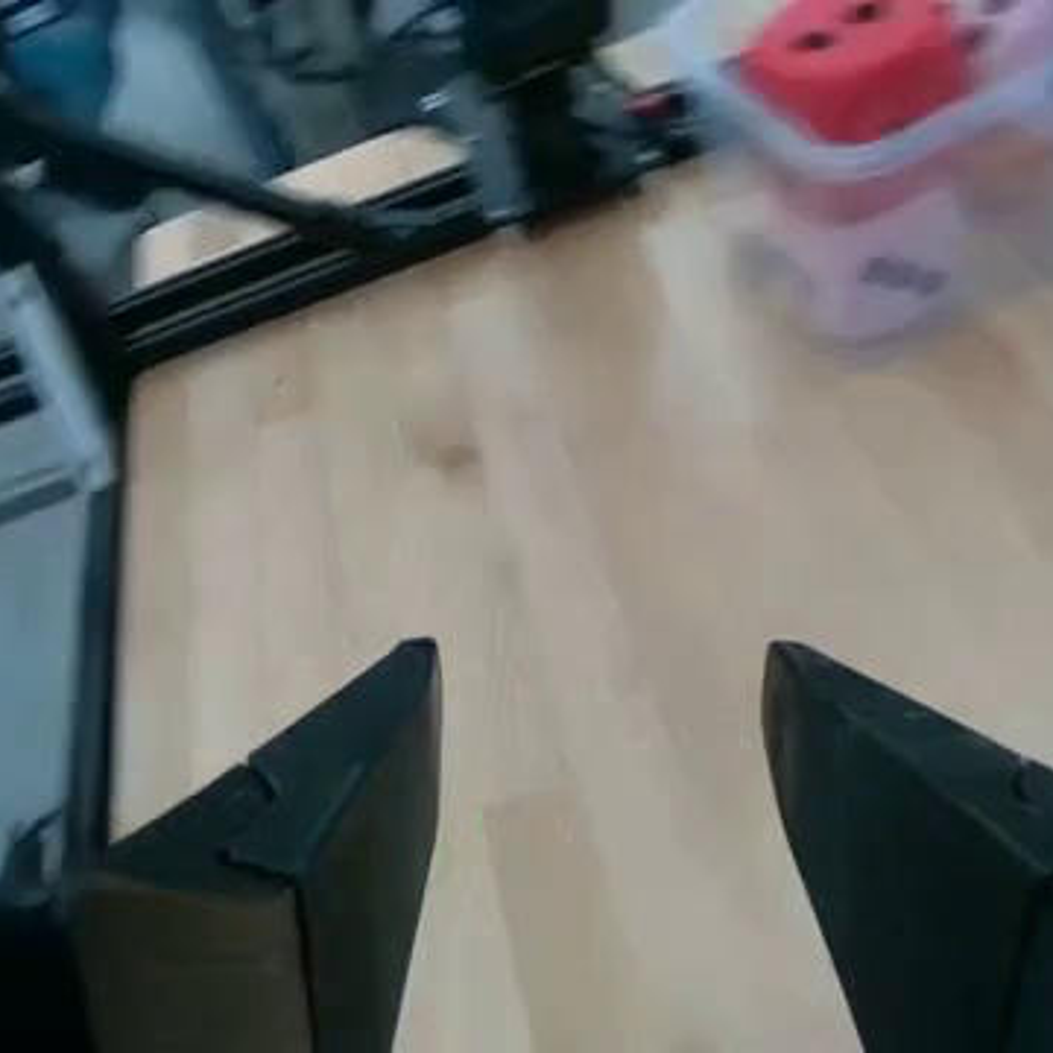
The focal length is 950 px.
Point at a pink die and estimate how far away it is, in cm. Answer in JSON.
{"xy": [884, 279], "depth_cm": 49.0}
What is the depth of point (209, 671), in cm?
52.1
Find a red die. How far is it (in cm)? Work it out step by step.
Pixel: (832, 68)
Opposite edges: (741, 73), (972, 73)
Apparent size = 972 - 741 = 231 px
Physical size: about 10.3 cm
Depth = focal length * physical size / apparent size = 950 * 10.3 / 231 = 42.4 cm
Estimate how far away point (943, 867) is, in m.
0.070
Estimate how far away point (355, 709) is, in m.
0.085
